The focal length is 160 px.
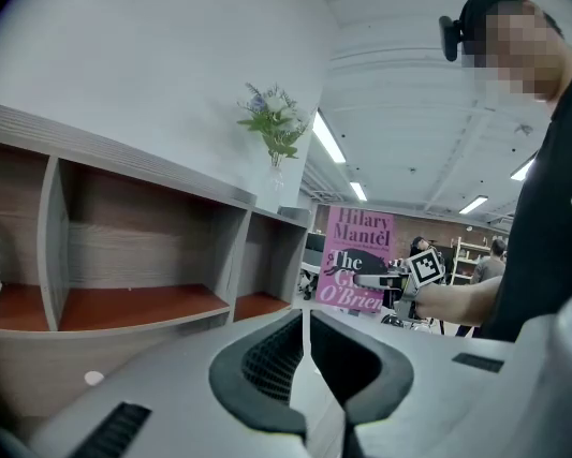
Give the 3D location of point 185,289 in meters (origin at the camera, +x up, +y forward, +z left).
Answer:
(-0.139, 0.345, 0.239)

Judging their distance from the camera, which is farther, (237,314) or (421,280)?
(237,314)

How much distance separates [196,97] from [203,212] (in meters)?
0.283

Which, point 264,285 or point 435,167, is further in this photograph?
point 435,167

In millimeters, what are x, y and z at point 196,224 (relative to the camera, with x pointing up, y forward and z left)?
(11, 381, 219)

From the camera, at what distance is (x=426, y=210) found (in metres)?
3.269

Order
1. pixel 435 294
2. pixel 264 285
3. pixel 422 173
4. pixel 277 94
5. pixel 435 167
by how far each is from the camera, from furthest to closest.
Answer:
pixel 422 173, pixel 435 167, pixel 264 285, pixel 277 94, pixel 435 294

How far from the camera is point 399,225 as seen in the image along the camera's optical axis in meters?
3.610

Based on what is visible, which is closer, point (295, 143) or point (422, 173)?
point (295, 143)

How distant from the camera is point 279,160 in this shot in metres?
0.433

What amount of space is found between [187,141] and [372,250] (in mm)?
499

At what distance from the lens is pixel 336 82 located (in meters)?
1.346

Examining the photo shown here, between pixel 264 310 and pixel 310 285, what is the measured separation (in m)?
3.314

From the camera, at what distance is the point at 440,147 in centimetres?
159.3

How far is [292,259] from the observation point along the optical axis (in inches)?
21.81

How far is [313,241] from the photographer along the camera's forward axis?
9.913 ft

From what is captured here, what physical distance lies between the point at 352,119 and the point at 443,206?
343.8 centimetres

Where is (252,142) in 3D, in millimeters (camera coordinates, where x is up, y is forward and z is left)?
(265, 465, 106)

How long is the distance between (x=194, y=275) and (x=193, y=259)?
0.042 metres

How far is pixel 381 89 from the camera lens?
4.020 ft

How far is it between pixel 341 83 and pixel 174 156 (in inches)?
76.36

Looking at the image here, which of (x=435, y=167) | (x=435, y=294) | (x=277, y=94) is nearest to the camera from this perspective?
(x=435, y=294)

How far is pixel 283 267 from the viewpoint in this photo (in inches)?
22.48
